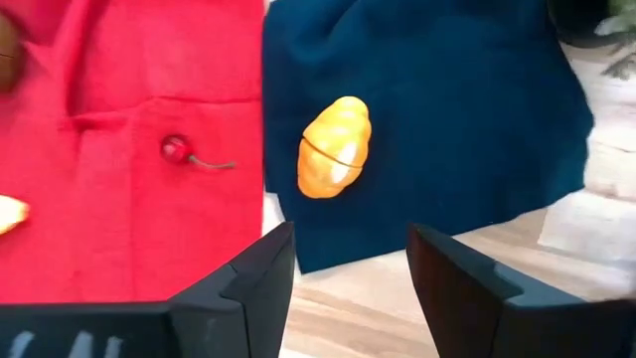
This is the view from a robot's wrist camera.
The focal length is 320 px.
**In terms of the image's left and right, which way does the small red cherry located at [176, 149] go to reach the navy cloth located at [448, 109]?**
Right.

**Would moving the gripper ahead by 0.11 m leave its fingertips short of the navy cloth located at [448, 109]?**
Yes.

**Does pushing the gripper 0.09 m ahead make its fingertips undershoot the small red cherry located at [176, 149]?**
Yes.

